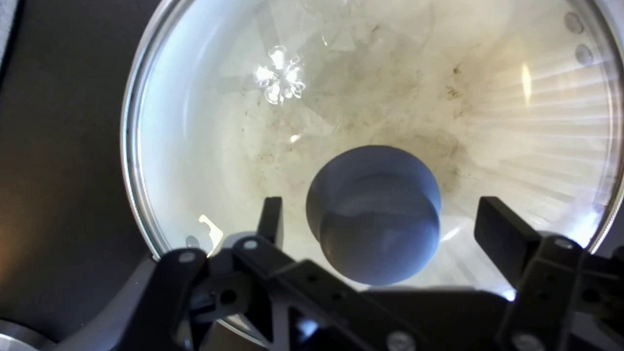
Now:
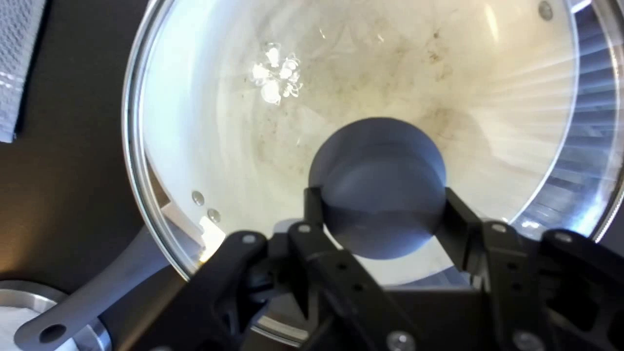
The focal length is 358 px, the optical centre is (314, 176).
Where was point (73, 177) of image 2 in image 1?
[50, 211]
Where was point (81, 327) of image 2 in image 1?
out of view
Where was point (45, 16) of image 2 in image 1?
[18, 37]
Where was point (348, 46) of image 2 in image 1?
[360, 79]
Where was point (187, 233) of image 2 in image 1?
hidden
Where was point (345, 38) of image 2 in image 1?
[357, 70]
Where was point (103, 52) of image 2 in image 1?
[85, 78]
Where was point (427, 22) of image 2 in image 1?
[447, 56]
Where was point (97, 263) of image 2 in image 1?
[75, 301]
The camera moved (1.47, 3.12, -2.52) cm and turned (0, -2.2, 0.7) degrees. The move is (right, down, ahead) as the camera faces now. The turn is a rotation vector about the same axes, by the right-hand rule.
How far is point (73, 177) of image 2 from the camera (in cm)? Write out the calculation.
In image 1: (50, 211)
Lens distortion: small
With the camera's turn undone = (50, 211) rotated by (0, 2.2, -0.7) degrees = (71, 213)
Parallax in y = 213 − 177 = 36 px
Pixels from centre = 213 − 176 = 37 px
Depth = (focal length × move down − pixels from centre × move ahead) / parallax = (358 × 3.12 − 37 × (-2.52)) / 36 = (1116.96 − (-93.24)) / 36 = 1210.2 / 36 = 33.6 cm
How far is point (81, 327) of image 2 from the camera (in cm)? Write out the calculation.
In image 1: out of view, so can't triangulate
Estimated depth ≈ 27.8 cm
